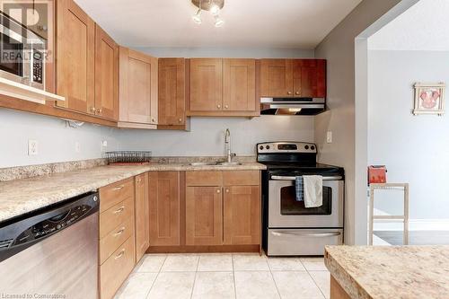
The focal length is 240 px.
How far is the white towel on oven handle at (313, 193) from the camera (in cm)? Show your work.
Edge pixels: (312, 175), (314, 207)
Actual span ≈ 32.3 cm
Apparent span = √((314 - 312)² + (207 - 175)²) = 32 px
Depth = focal length · actual span / apparent span = 240 · 32.3 / 32 = 242.2 cm
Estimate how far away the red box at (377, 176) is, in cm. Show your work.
Edge pixels: (377, 165), (377, 183)
Actual span ≈ 21.5 cm
Apparent span = 183 - 165 = 18 px
Depth = focal length · actual span / apparent span = 240 · 21.5 / 18 = 286.7 cm
